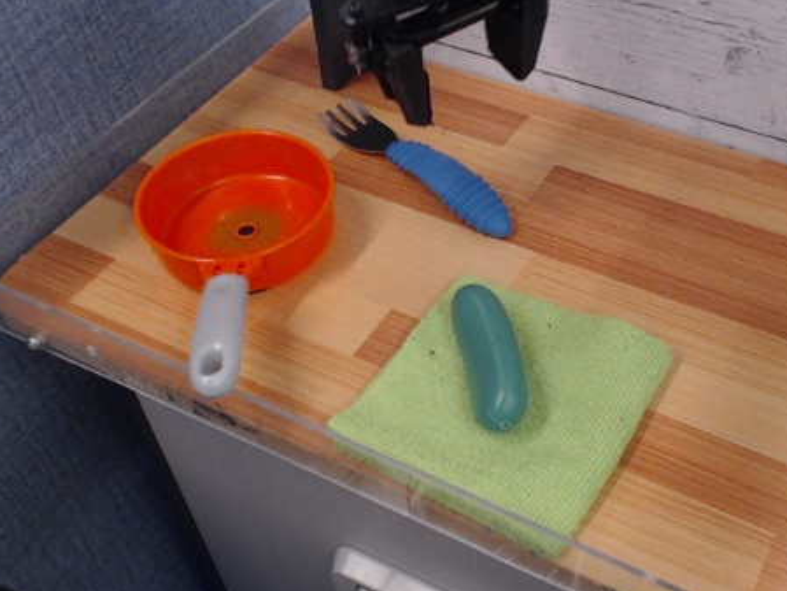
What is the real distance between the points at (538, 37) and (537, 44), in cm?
0.4
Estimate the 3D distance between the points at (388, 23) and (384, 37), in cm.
0.6
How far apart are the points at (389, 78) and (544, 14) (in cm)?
7.5
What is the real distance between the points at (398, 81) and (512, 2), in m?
0.063
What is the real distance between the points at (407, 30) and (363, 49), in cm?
2.1
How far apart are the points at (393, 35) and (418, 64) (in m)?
0.015
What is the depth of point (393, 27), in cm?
43.2
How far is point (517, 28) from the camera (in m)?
0.470
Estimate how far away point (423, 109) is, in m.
0.465
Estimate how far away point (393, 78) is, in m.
0.441
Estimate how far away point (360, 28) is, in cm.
42.5
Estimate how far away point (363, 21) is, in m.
0.419
